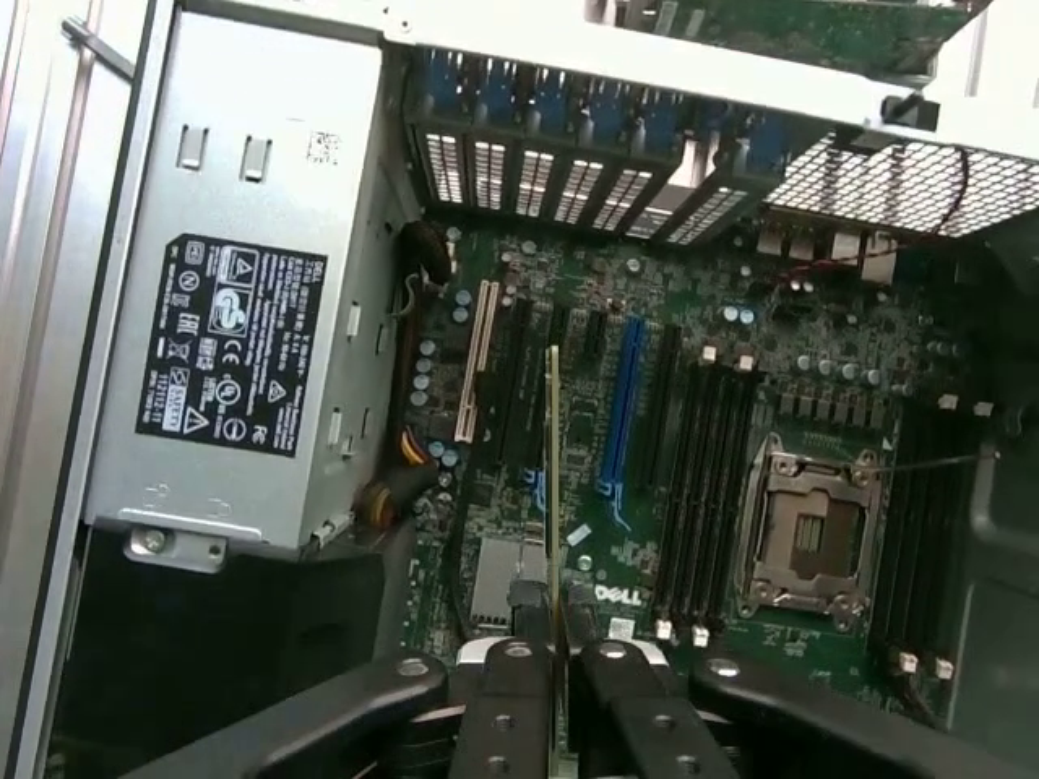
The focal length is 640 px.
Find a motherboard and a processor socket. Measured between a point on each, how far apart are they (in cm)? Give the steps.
Motherboard: pixel (755, 396), depth ≈ 35.3 cm
Processor socket: pixel (809, 510), depth ≈ 35.4 cm
Difference in the image plane ≈ 7.0 cm
Depth difference = 35.4 - 35.3 = 0.1 cm
Straight-line distance = sqrt(difference in the image plane^2 + depth difference^2) = sqrt(7.0^2 + 0.1^2) = 7.0 cm
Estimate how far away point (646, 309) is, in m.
0.356
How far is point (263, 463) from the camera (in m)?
0.201
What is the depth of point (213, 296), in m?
0.200
